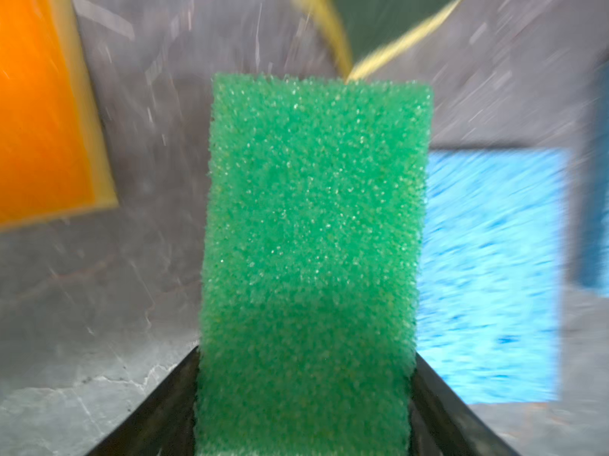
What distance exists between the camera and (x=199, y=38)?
13.5cm

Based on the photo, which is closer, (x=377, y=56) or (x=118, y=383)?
(x=377, y=56)

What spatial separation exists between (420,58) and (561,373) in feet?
0.624

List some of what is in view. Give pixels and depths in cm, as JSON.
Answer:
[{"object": "light blue sponge", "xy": [490, 276], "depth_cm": 13.1}, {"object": "bright green sponge", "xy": [312, 217], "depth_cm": 6.9}, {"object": "orange sponge", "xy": [8, 118], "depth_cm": 11.7}]

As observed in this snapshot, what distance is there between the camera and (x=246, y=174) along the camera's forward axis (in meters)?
0.069

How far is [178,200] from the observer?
14.1 centimetres

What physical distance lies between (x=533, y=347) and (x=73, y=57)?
0.904 ft

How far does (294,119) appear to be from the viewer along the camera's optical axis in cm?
6.9

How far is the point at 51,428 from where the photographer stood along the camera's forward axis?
0.150 metres

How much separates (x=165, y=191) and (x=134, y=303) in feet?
0.204

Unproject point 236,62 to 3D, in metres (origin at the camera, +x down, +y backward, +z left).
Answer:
(-0.085, -0.136, 0.037)

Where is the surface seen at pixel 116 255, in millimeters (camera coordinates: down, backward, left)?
(14, -143, 106)

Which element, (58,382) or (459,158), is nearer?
(459,158)

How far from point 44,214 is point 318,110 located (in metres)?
0.144

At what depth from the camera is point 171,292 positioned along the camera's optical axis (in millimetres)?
145

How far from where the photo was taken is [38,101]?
117 mm

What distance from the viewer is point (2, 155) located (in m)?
0.119
